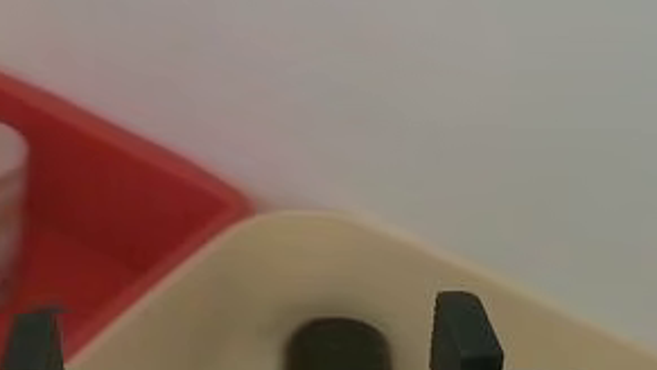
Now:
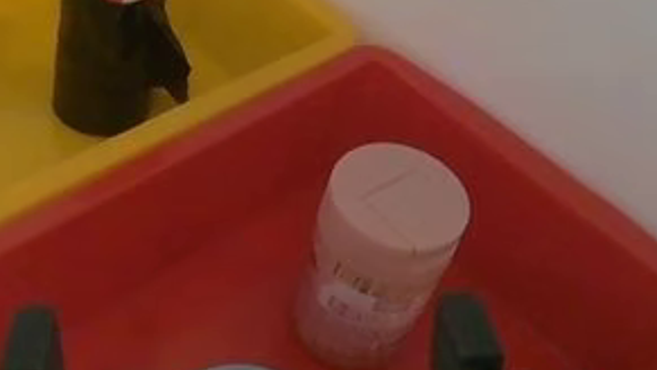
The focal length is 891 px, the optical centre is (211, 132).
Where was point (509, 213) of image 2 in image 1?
[86, 174]
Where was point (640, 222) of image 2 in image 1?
[183, 159]
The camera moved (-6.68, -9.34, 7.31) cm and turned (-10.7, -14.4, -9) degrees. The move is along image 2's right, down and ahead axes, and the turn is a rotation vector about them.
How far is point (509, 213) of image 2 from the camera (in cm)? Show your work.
Match in image 1: (86, 174)
Lens distortion: small
Without the rotation = (86, 174) rotated by (10.7, 14.4, 9) degrees = (319, 4)
Disparity in y = 4 − 213 = -209 px
Pixels from centre = 4 − 132 = -128 px
Depth = (focal length × move down − pixels from centre × move ahead) / disparity = (891 × (-9.34) − (-128) × 7.31) / (-209) = (-8321.94 − (-935.68)) / (-209) = -7386.26 / (-209) = 35.3 cm
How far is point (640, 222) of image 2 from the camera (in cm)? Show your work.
Match in image 1: (183, 159)
Lens distortion: small
Without the rotation = (183, 159) rotated by (10.7, 14.4, 9) degrees = (420, 3)
Disparity in x = 420 − 640 = -220 px
Pixels from centre = 420 − 211 = 209 px
Depth = (focal length × move right − pixels from centre × move ahead) / disparity = (891 × (-6.68) − 209 × 7.31) / (-220) = (-5951.88 − 1527.79) / (-220) = -7479.67 / (-220) = 34.0 cm
